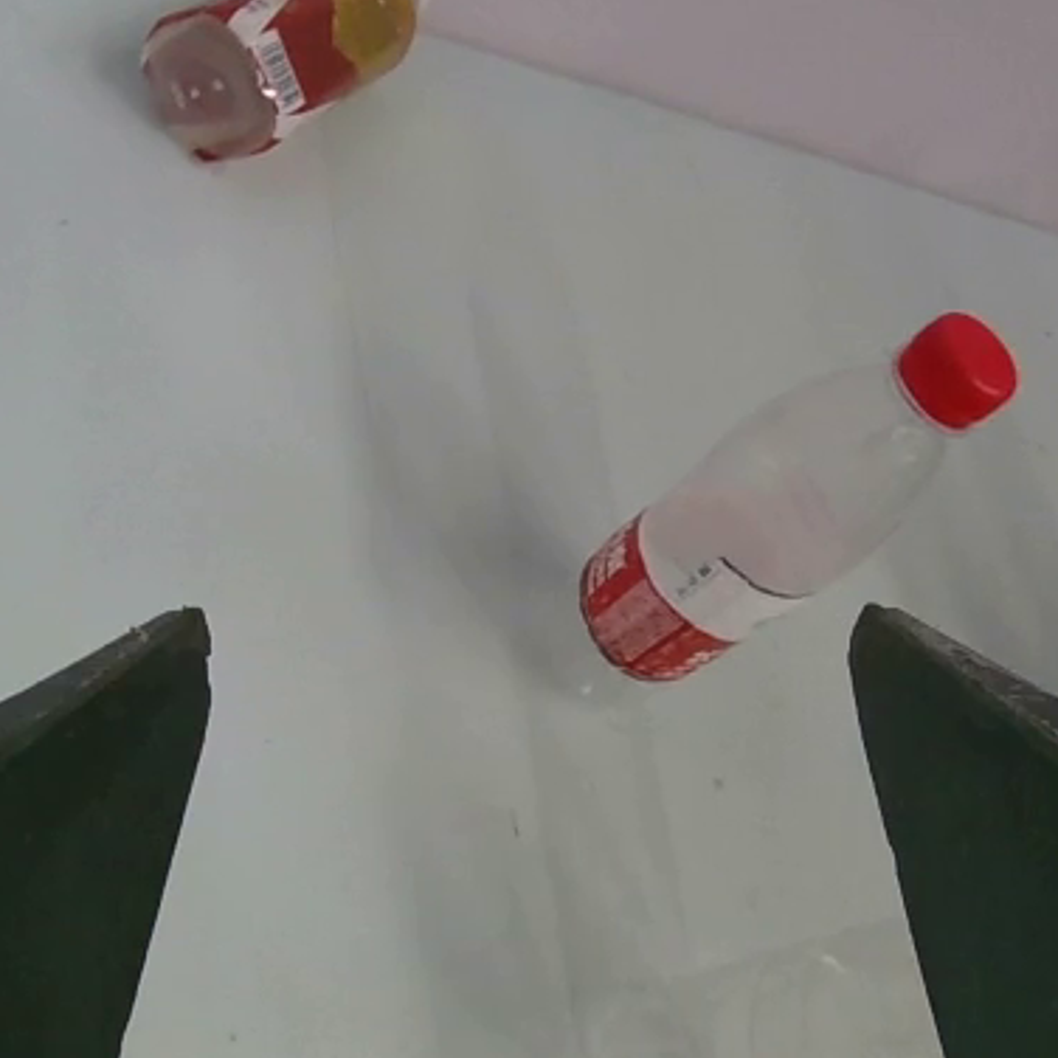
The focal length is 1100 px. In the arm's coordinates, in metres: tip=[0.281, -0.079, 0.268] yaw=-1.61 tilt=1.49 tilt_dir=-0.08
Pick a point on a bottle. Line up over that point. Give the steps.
Bottle: at (817, 476)
Going straight down, the gripper lands at: (152, 980)
Gap right in the image ≈ 0.147 m
Gap up in the image ≈ 0.131 m
Image right, in the arm's axes = (cos(yaw), sin(yaw)) = (cos(-1.61), sin(-1.61)) = (-0.039, -0.999)
Image up, in the arm's axes = (-sin(yaw), cos(yaw)) = (0.999, -0.039)
Move = gap right * image right + gap up * image up = 0.147 * (-0.039, -0.999) + 0.131 * (0.999, -0.039) = (0.125, -0.152) m
Target = tip + move = (0.281, -0.079) + (0.125, -0.152) = (0.406, -0.231) m
Distance to move = sqrt(0.125^2 + (-0.152)^2) = 0.197 m
Lined up before moving (within 0.02 m)? 0.197 >= 0.02, so no
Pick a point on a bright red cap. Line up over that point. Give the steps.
Bright red cap: at (955, 364)
Going straight down, the gripper lands at: (152, 980)
Gap right in the image ≈ 0.155 m
Gap up in the image ≈ 0.138 m
Image right, in the arm's axes = (cos(yaw), sin(yaw)) = (cos(-1.61), sin(-1.61)) = (-0.039, -0.999)
Image up, in the arm's axes = (-sin(yaw), cos(yaw)) = (0.999, -0.039)
Move = gap right * image right + gap up * image up = 0.155 * (-0.039, -0.999) + 0.138 * (0.999, -0.039) = (0.132, -0.160) m
Target = tip + move = (0.281, -0.079) + (0.132, -0.160) = (0.413, -0.239) m
Distance to move = sqrt(0.132^2 + (-0.160)^2) = 0.207 m
Lined up before moving (within 0.02 m)? 0.207 >= 0.02, so no
